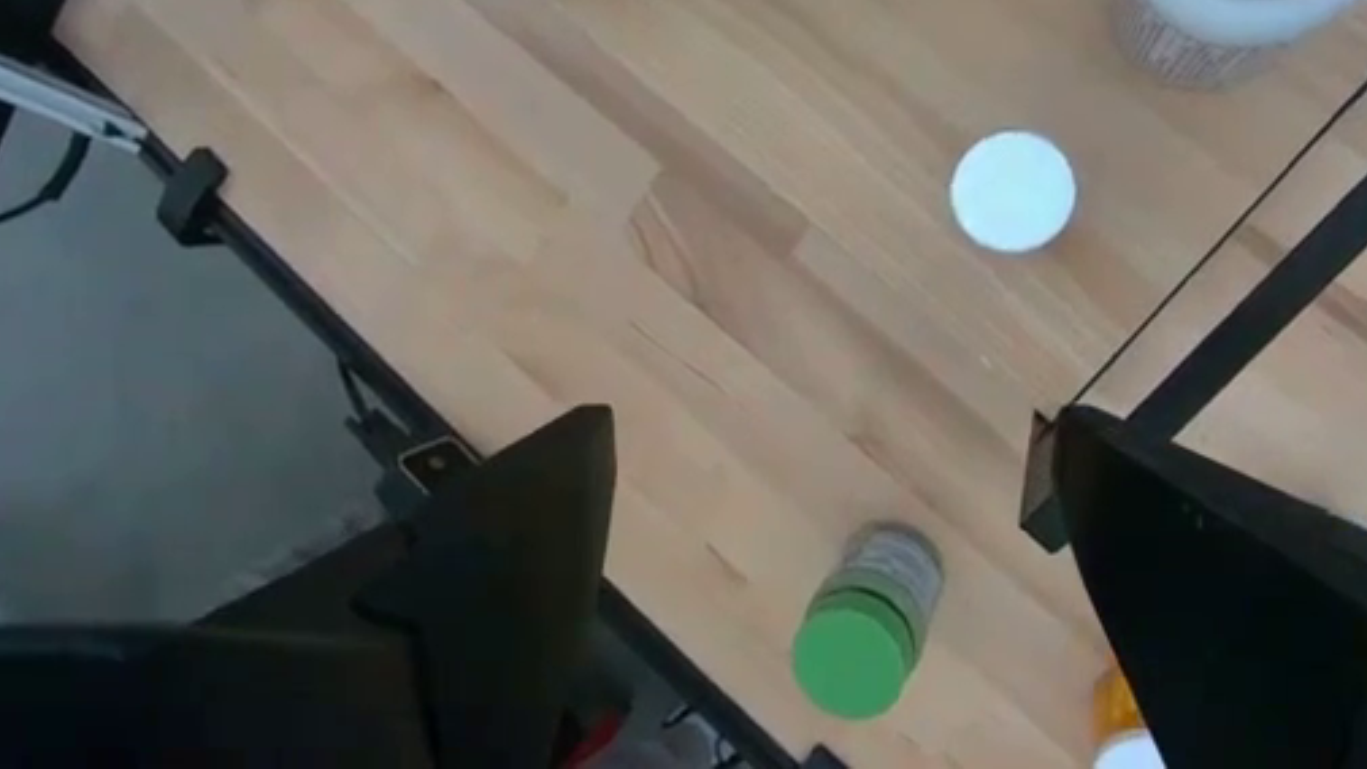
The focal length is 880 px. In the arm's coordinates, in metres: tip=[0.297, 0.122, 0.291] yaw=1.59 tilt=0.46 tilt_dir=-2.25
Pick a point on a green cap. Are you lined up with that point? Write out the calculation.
Green cap: pixel (856, 637)
Going straight down, the gripper lands at: (1019, 293)
Error right in the image ≈ -0.052 m
Error up in the image ≈ -0.129 m
Image right, in the arm's axes = (cos(yaw), sin(yaw)) = (cos(1.59), sin(1.59)) = (-0.019, 1.000)
Image up, in the arm's axes = (-sin(yaw), cos(yaw)) = (-1.000, -0.019)
Move = error right * image right + error up * image up = -0.052 * (-0.019, 1.000) + (-0.129) * (-1.000, -0.019) = (0.130, -0.050) m
Target = tip + move = (0.297, 0.122) + (0.130, -0.050) = (0.427, 0.072) m
Length of the move = sqrt(0.130^2 + (-0.050)^2) = 0.139 m
Lined up (within 0.02 m)? 0.139 >= 0.02, so no
